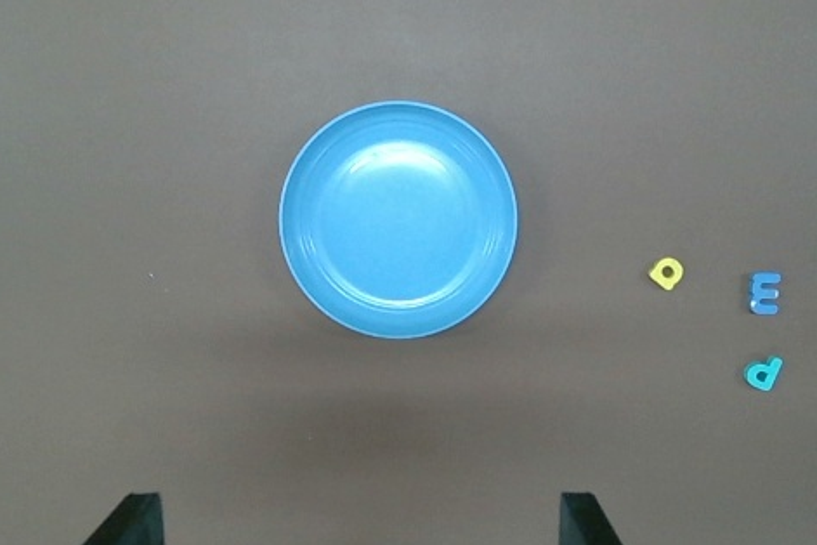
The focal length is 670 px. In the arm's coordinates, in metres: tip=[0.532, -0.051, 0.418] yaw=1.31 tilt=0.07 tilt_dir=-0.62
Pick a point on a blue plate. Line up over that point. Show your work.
Blue plate: pixel (398, 202)
Where the gripper would land: (405, 253)
Offset right in the picture ≈ -0.006 m
Offset up in the picture ≈ 0.044 m
Picture right, in the arm's axes = (cos(yaw), sin(yaw)) = (cos(1.31), sin(1.31)) = (0.258, 0.966)
Picture up, in the arm's axes = (-sin(yaw), cos(yaw)) = (-0.966, 0.258)
Move = offset right * picture right + offset up * picture up = -0.006 * (0.258, 0.966) + 0.044 * (-0.966, 0.258) = (-0.044, 0.006) m
Goal = tip + move = (0.532, -0.051) + (-0.044, 0.006) = (0.488, -0.045) m
Distance to move = sqrt((-0.044)^2 + 0.006^2) = 0.044 m
Lined up before moving (within 0.02 m)? 0.044 >= 0.02, so no
